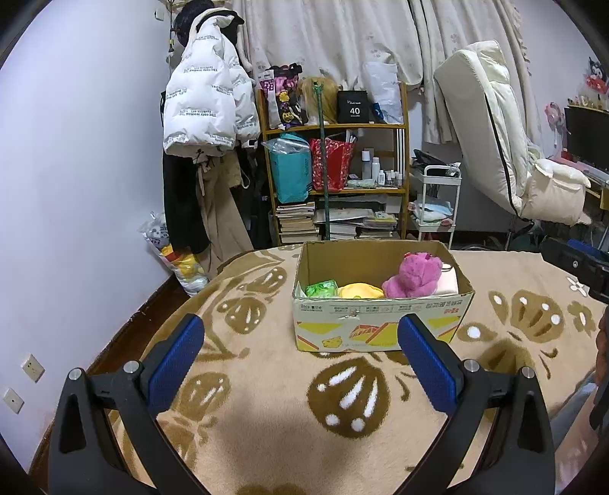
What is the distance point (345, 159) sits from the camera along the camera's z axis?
3.438 feet

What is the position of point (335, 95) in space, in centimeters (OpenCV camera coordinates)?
(16.1, -73.1, 94.4)

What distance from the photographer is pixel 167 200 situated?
92.6 cm

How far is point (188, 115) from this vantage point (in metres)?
0.648

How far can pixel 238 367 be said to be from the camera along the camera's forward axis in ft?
1.031

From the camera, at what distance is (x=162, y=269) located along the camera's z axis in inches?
44.49

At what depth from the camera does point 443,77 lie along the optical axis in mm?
787

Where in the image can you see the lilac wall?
(57, 190)

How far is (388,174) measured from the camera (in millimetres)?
1130

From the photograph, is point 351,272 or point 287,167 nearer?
point 351,272

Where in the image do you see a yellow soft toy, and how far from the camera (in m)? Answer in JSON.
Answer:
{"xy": [361, 291], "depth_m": 0.368}

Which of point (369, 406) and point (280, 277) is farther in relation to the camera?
point (280, 277)

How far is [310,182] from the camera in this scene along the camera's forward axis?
1.111 meters

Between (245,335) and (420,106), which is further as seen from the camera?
(420,106)

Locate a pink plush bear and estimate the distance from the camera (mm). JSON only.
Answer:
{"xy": [413, 277], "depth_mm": 259}

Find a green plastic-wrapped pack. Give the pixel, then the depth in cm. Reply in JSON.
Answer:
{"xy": [322, 288], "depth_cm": 38.6}

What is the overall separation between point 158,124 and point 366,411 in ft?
4.708

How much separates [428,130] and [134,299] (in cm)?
180.6

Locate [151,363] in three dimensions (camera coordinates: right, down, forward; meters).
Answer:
(-0.053, 0.041, 0.063)

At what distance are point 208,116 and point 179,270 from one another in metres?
0.760

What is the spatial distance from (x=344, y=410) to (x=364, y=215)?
1053mm
